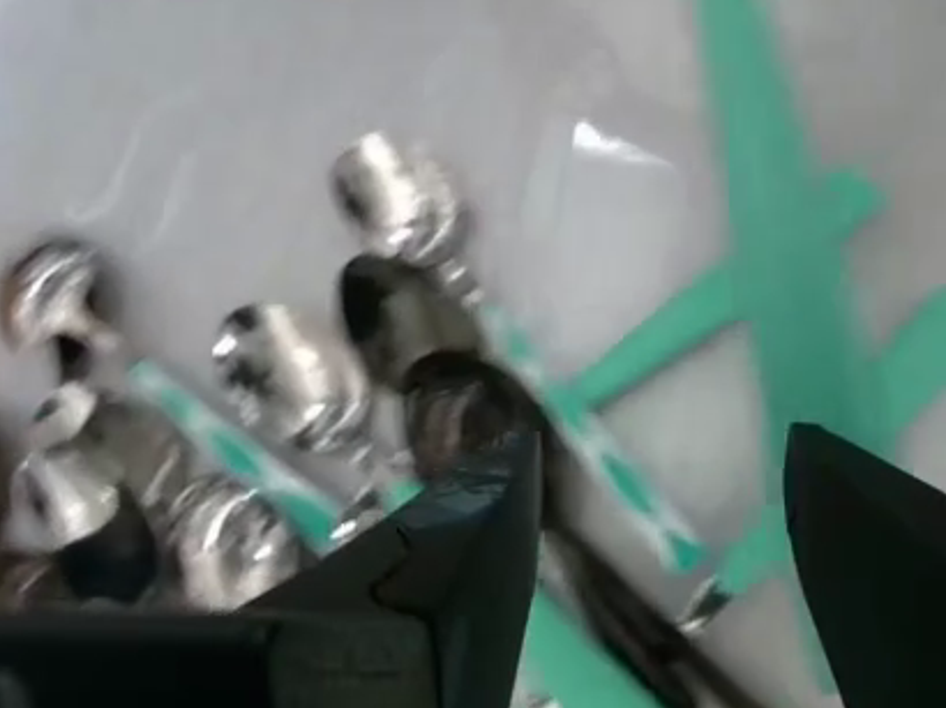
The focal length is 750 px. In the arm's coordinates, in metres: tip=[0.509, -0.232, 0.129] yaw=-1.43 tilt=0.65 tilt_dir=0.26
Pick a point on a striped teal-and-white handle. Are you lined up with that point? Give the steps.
Striped teal-and-white handle: at (661, 524)
Where the gripper would land if lowered straight down: (661, 514)
Error right in the picture ≈ 0.001 m
Error up in the picture ≈ -0.003 m
Picture right, in the arm's axes = (cos(yaw), sin(yaw)) = (cos(-1.43), sin(-1.43)) = (0.140, -0.990)
Picture up, in the arm's axes = (-sin(yaw), cos(yaw)) = (0.990, 0.140)
Move = error right · picture right + error up · picture up = 0.001 · (0.140, -0.990) + (-0.003) · (0.990, 0.140) = (-0.003, -0.001) m
Target = tip + move = (0.509, -0.232) + (-0.003, -0.001) = (0.506, -0.233) m
Distance to move = √((-0.003)² + (-0.001)²) = 0.003 m
Lined up (within 0.02 m)? 0.003 < 0.02, so yes
